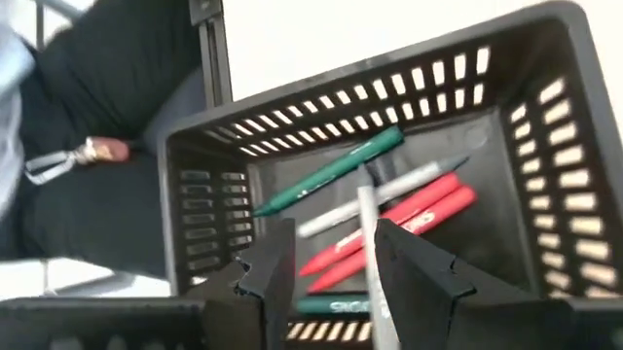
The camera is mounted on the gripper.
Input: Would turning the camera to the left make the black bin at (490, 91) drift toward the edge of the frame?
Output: yes
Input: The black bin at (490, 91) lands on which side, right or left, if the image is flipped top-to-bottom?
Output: right
